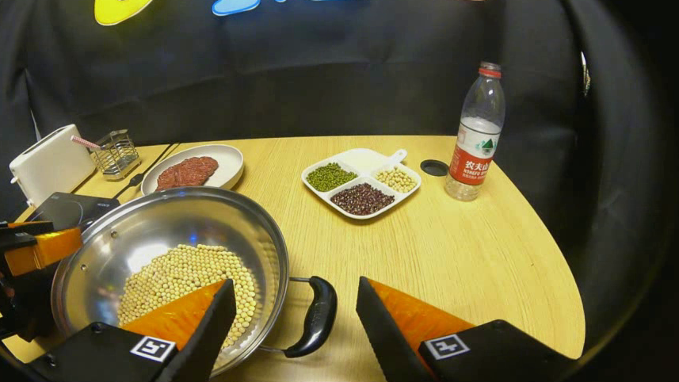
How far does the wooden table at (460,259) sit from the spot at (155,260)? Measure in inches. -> approx 14.8 inches
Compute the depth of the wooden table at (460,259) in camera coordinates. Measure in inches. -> Somewhere near 11.0 inches.
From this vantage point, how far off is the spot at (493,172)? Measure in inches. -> Somewhere near 17.2 inches.
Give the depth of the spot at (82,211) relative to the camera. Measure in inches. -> It's roughly 9.7 inches from the lens.
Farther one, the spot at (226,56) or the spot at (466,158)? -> The spot at (226,56) is more distant.
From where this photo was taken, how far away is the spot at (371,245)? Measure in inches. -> The camera is 12.2 inches from the spot at (371,245).
